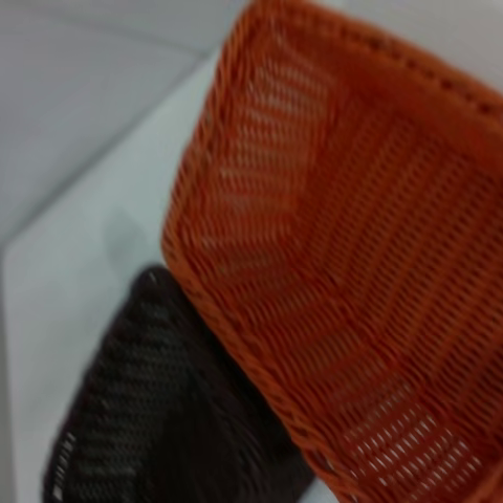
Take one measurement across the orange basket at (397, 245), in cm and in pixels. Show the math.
Physical size ≈ 20.6 cm
Edges: (294, 441), (493, 91)
Size in the image = sqrt((493 - 294)^2 + (441 - 91)^2) = 403 px
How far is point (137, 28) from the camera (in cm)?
52.7
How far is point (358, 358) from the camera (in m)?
0.398
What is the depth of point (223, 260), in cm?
43.8
